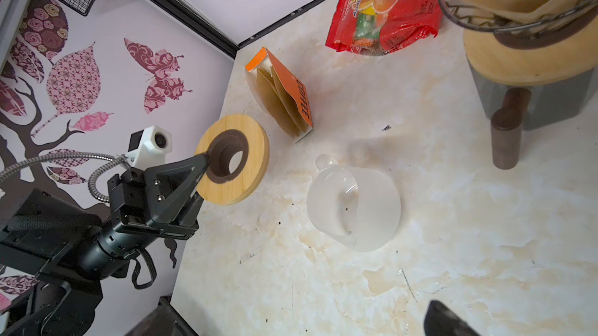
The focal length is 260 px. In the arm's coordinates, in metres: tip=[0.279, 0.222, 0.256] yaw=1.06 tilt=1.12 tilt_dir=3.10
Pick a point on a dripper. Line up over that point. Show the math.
Dripper: at (466, 21)
Spot straight below the gripper: (462, 308)
Gap right in the picture ≈ 0.081 m
Gap up in the picture ≈ 0.153 m
Picture right, in the arm's axes = (cos(yaw), sin(yaw)) = (cos(1.06), sin(1.06)) = (0.489, 0.872)
Picture up, in the arm's axes = (-sin(yaw), cos(yaw)) = (-0.872, 0.489)
Move = gap right × picture right + gap up × picture up = 0.081 × (0.489, 0.872) + 0.153 × (-0.872, 0.489) = (-0.094, 0.145) m
New position = tip + move = (0.279, 0.222) + (-0.094, 0.145) = (0.185, 0.367) m
Distance to move = √((-0.094)² + 0.145²) = 0.173 m
Lined up already (within 0.02 m)? 0.173 ≥ 0.02, so no
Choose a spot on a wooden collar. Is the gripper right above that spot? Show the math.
Wooden collar: at (559, 61)
Spot straight below the gripper: (462, 308)
Gap right in the picture ≈ 0.119 m
Gap up in the picture ≈ 0.137 m
Picture right, in the arm's axes = (cos(yaw), sin(yaw)) = (cos(1.06), sin(1.06)) = (0.489, 0.872)
Picture up, in the arm's axes = (-sin(yaw), cos(yaw)) = (-0.872, 0.489)
Move = gap right × picture right + gap up × picture up = 0.119 × (0.489, 0.872) + 0.137 × (-0.872, 0.489) = (-0.061, 0.171) m
New position = tip + move = (0.279, 0.222) + (-0.061, 0.171) = (0.218, 0.393) m
Distance to move = √((-0.061)² + 0.171²) = 0.182 m
Lined up (within 0.02 m)? 0.182 ≥ 0.02, so no
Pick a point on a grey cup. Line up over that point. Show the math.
Grey cup: at (559, 103)
Spot straight below the gripper: (462, 308)
Gap right in the picture ≈ 0.121 m
Gap up in the picture ≈ 0.144 m
Picture right, in the arm's axes = (cos(yaw), sin(yaw)) = (cos(1.06), sin(1.06)) = (0.489, 0.872)
Picture up, in the arm's axes = (-sin(yaw), cos(yaw)) = (-0.872, 0.489)
Move = gap right × picture right + gap up × picture up = 0.121 × (0.489, 0.872) + 0.144 × (-0.872, 0.489) = (-0.066, 0.176) m
New position = tip + move = (0.279, 0.222) + (-0.066, 0.176) = (0.213, 0.398) m
Distance to move = √((-0.066)² + 0.176²) = 0.188 m
Lined up already (within 0.02 m)? 0.188 ≥ 0.02, so no
